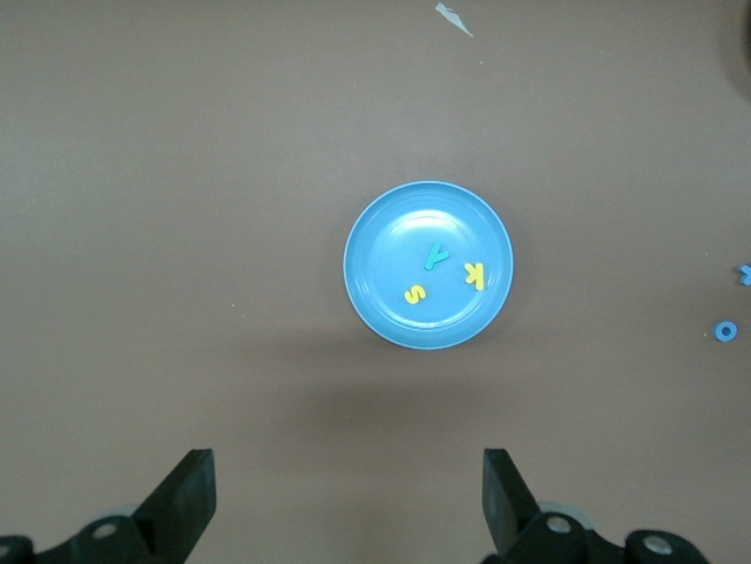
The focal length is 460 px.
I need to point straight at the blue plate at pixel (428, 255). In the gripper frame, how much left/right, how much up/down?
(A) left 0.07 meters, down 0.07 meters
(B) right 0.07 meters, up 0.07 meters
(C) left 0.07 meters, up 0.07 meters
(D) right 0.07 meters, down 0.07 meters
B
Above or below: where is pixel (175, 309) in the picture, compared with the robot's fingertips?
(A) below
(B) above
B
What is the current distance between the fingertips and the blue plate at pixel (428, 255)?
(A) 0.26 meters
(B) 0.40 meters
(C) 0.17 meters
B
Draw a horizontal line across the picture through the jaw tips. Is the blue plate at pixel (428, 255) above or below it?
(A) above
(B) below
A
